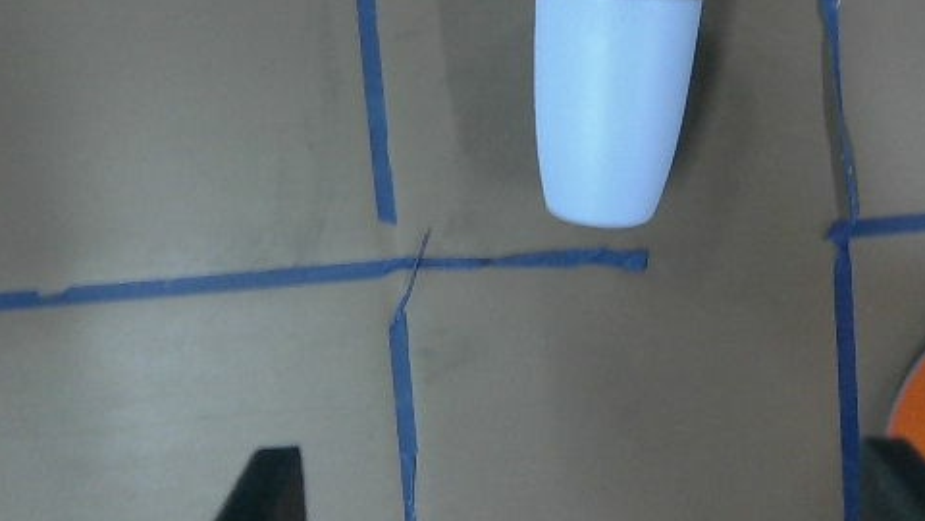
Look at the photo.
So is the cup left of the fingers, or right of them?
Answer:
right
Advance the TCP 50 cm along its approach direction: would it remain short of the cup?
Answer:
no
